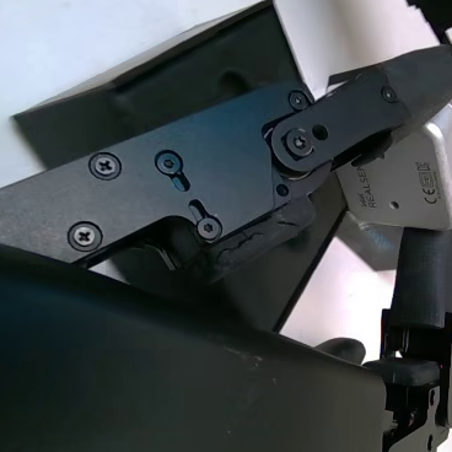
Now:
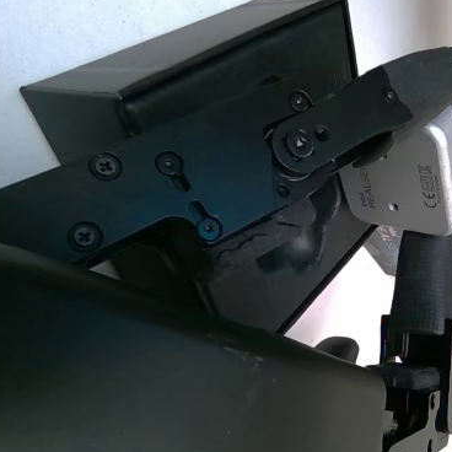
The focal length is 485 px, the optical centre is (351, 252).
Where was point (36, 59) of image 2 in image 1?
[19, 92]
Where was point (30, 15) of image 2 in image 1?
[6, 54]
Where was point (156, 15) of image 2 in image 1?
[113, 47]
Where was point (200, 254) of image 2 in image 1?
on the gripper
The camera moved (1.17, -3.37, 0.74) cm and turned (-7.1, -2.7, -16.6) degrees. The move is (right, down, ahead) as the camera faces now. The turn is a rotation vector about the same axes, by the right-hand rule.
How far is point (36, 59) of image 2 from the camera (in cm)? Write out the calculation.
Match in image 1: (19, 92)
Lens distortion: too large to triangulate
Depth ≈ 11.5 cm
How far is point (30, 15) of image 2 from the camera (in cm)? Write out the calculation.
Match in image 1: (6, 54)
Lens distortion: too large to triangulate
Depth ≈ 11.2 cm
